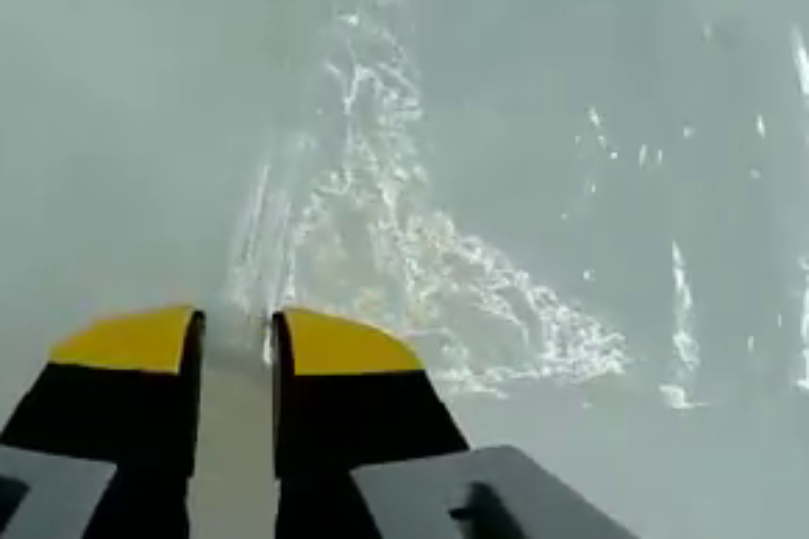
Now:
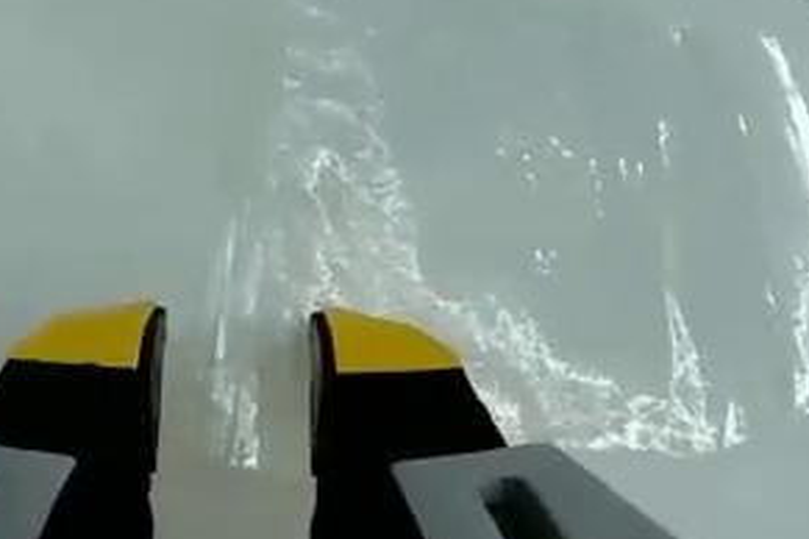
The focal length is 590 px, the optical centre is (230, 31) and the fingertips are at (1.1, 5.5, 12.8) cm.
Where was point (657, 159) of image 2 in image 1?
[678, 144]
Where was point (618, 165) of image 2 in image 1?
[639, 148]
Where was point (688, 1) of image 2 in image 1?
out of view
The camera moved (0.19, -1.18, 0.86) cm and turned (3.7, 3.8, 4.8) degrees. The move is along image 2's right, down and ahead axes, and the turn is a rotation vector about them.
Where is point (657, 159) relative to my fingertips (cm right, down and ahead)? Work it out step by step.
Same point in image 1: (678, 144)
Lens distortion: too large to triangulate
Depth by eye ≈ 15.9 cm
Right of the camera ≈ 14.6 cm
Down from the camera ≈ 4.4 cm
Offset = (right, down, depth) - fingertips = (14.6, 4.4, 15.9) - (1.1, 5.5, 12.8) = (13.5, -1.1, 3.1) cm
Between the fingers? no
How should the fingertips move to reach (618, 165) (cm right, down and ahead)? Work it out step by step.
Same point in image 1: (639, 148)
Lens distortion: too large to triangulate
Depth by eye ≈ 15.9 cm
Right of the camera ≈ 12.7 cm
Down from the camera ≈ 4.4 cm
Offset = (right, down, depth) - fingertips = (12.7, 4.4, 15.9) - (1.1, 5.5, 12.8) = (11.6, -1.1, 3.1) cm
Between the fingers? no
